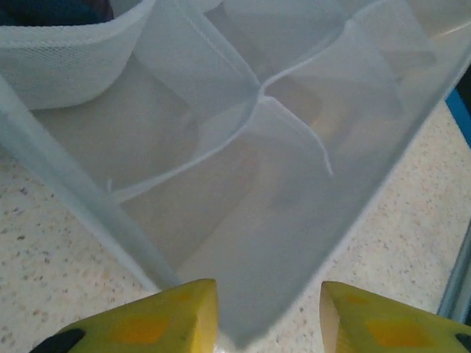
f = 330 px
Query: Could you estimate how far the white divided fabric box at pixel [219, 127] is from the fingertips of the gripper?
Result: ~13.8 cm
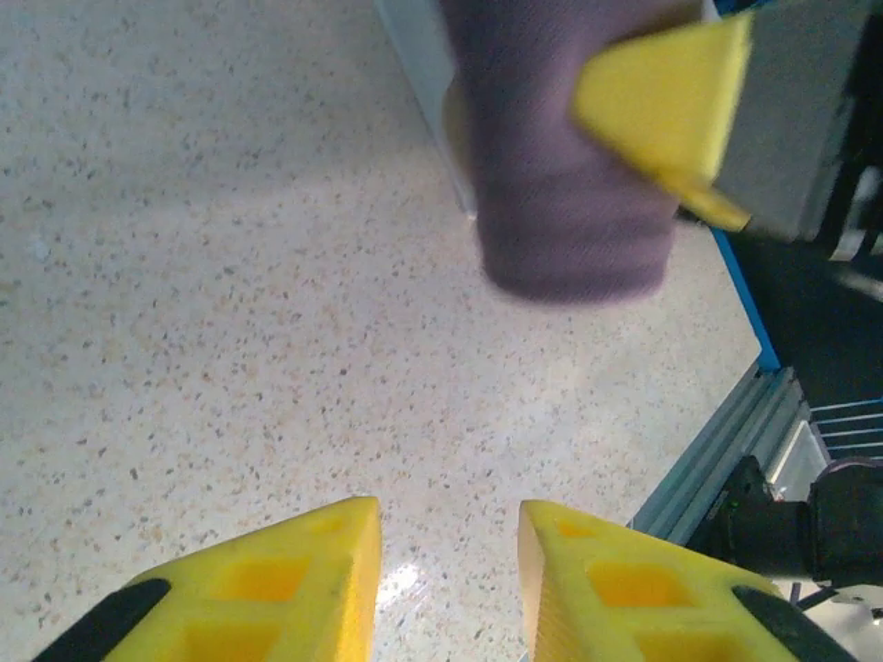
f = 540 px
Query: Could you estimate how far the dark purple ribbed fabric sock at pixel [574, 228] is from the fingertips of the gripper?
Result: ~8.1 cm
